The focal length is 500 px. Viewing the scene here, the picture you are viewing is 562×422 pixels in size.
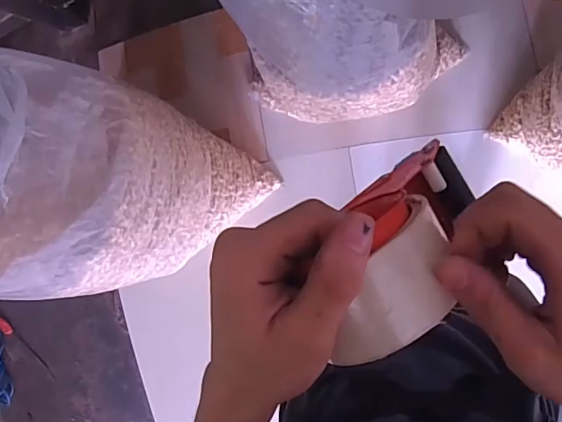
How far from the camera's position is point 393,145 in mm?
1397

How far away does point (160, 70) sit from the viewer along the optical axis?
1.577m

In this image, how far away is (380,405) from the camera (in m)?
0.415

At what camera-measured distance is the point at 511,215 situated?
21.4 centimetres

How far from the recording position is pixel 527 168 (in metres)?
1.282

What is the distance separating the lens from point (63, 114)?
67.3 centimetres

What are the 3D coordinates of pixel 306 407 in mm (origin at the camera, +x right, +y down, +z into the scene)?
(24, 197, 473)

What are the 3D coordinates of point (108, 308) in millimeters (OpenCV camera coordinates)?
(-630, 325, 1699)

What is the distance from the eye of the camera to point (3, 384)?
184.9cm

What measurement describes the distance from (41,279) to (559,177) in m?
1.285

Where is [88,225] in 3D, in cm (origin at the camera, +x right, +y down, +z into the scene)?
(-30.6, 1.2, 75.2)

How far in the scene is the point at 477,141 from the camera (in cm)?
133.9

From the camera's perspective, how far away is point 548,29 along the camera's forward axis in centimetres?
132.3
